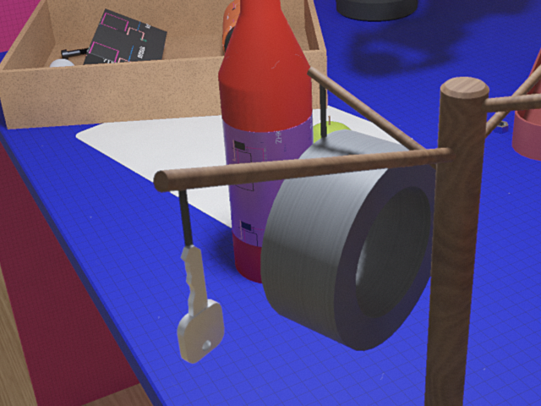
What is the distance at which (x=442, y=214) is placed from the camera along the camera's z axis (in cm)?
41.7

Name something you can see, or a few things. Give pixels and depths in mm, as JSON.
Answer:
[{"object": "key", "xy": [201, 315], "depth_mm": 286}, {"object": "bolt", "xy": [73, 52], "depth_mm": 1245}]

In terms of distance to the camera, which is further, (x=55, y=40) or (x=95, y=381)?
(x=95, y=381)

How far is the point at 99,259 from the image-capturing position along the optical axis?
2.632 feet

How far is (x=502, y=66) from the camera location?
1.150m

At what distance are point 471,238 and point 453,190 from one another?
31mm

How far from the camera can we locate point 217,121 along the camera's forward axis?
41.23 inches

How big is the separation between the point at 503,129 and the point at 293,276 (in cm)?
60.8

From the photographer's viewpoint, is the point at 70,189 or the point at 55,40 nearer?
the point at 70,189

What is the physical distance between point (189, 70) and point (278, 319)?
423 millimetres

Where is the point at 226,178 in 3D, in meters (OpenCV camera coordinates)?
(-0.014, -0.008, 0.273)

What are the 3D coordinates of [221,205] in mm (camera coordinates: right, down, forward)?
(-50, 2, 874)

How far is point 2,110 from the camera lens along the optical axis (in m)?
1.114

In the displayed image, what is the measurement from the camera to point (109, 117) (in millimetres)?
1057

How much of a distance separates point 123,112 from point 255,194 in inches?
15.77

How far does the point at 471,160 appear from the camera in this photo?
1.305ft

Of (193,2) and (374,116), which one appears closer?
(374,116)

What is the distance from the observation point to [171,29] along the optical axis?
130.5 centimetres
